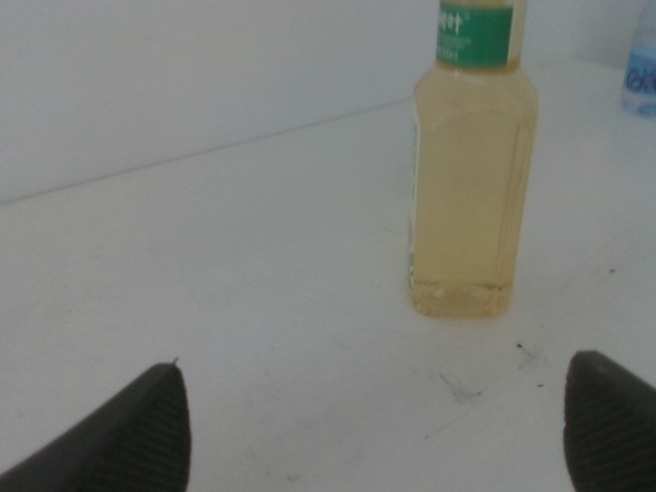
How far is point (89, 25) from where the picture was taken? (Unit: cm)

48.2 cm

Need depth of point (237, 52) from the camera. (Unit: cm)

55.1 cm

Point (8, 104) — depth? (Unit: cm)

48.2 cm

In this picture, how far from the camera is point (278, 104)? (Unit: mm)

597 mm

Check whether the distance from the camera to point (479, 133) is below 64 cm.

Yes

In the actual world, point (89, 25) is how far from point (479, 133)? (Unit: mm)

334 mm

